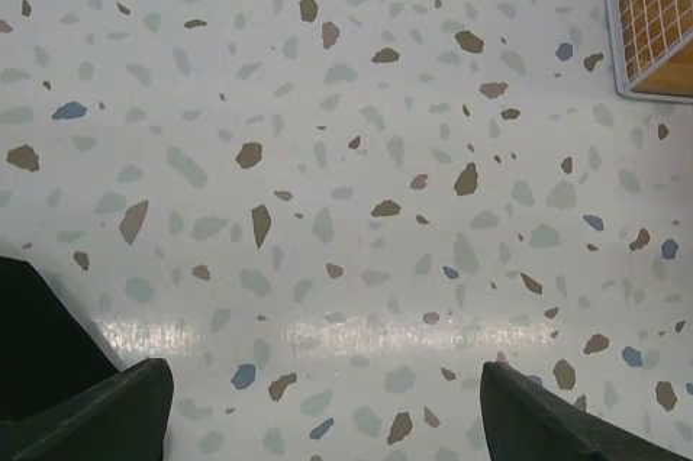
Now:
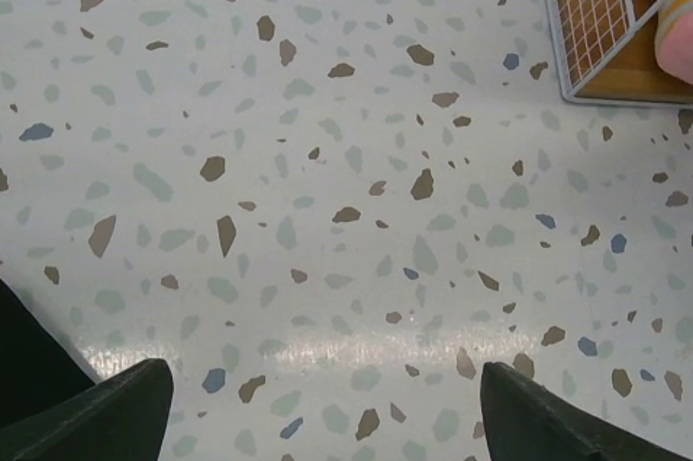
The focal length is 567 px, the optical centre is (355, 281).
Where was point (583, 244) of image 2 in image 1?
[632, 248]
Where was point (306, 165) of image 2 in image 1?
[346, 155]
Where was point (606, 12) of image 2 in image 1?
[673, 2]
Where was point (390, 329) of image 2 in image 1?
[427, 330]
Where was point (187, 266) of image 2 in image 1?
[220, 256]
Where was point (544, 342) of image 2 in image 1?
[586, 350]
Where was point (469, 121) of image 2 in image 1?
[517, 113]
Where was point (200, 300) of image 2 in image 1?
[232, 293]
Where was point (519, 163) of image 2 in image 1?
[568, 160]
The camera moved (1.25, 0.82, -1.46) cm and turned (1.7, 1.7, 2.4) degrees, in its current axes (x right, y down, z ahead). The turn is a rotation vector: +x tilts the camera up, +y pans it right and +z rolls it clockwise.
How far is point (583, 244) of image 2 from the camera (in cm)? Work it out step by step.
Same point in image 1: (632, 248)
Lens distortion: small
With the camera's turn undone = (632, 248) rotated by (-1.7, -1.7, -2.4) degrees = (610, 254)
Parallax in x = 610 - 583 = 27 px
Pixels from centre = 610 - 355 = 255 px
Depth = (focal length * move right - pixels from centre * move ahead) / parallax = (567 * 1.25 - 255 * (-1.46)) / 27 = (708.75 - (-372.3)) / 27 = 1081.05 / 27 = 40.0 cm
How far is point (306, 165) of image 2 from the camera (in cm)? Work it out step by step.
Same point in image 1: (346, 155)
Lens distortion: small
With the camera's turn undone = (346, 155) rotated by (-1.7, -1.7, -2.4) degrees = (324, 173)
Parallax in x = 324 - 306 = 18 px
Pixels from centre = 324 - 355 = -31 px
Depth = (focal length * move right - pixels from centre * move ahead) / parallax = (567 * 1.25 - (-31) * (-1.46)) / 18 = (708.75 - 45.26) / 18 = 663.49 / 18 = 36.9 cm
